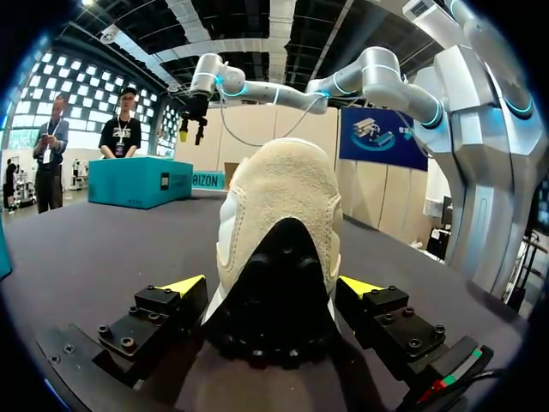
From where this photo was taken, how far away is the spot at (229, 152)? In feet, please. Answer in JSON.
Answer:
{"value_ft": 7.9}
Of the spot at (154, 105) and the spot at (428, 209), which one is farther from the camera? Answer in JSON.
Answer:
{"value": "spot at (154, 105)"}
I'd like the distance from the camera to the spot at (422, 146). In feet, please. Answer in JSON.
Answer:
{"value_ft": 1.6}
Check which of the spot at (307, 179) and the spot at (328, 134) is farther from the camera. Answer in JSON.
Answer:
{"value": "spot at (328, 134)"}
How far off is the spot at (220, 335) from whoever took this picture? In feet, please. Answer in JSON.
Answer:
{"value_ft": 0.3}
